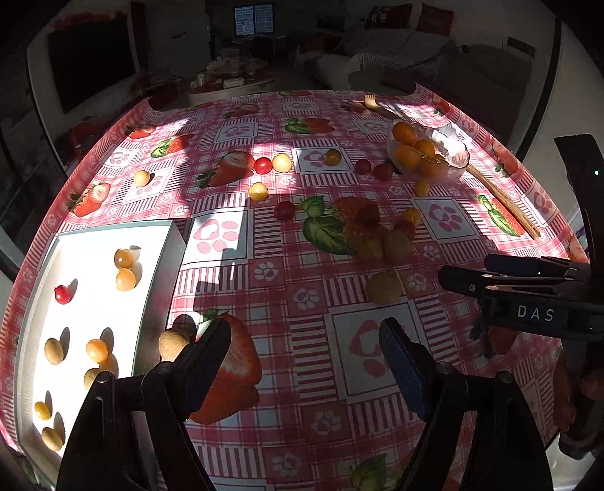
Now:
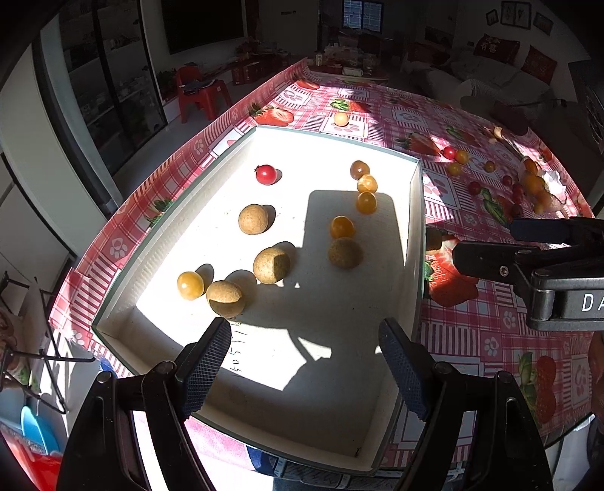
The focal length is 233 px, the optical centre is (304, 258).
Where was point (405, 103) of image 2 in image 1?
[243, 111]
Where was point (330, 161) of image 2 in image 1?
[109, 253]
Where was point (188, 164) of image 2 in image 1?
[26, 296]
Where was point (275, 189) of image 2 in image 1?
[71, 306]
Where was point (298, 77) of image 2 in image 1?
[132, 127]
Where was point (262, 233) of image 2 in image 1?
[62, 361]
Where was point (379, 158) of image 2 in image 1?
[139, 235]
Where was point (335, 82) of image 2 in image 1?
[175, 115]
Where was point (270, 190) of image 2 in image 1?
[69, 309]
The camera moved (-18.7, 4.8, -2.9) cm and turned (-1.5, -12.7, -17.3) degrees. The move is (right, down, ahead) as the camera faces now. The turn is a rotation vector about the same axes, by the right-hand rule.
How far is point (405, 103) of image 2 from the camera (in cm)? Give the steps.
In image 1: (243, 111)
Lens distortion: too large to triangulate
Depth by eye ≈ 44.2 cm
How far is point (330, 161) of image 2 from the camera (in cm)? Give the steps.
In image 1: (109, 253)
Lens distortion: too large to triangulate
Depth by eye ≈ 25.9 cm
